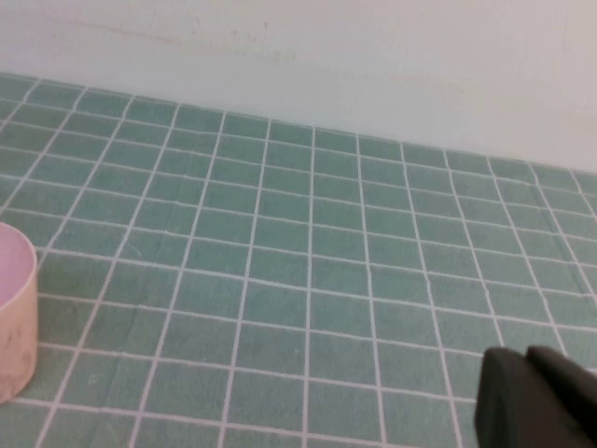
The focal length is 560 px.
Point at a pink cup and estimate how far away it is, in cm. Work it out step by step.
Pixel: (17, 252)
Edges: (18, 231), (18, 392)
Apparent size = 392 - 231 = 161 px
True size ≈ 9.5 cm
Depth = focal length · true size / apparent size = 560 · 9.5 / 161 = 33.0 cm
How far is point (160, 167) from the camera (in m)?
0.530
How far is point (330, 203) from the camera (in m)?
0.536
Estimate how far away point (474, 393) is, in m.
0.399
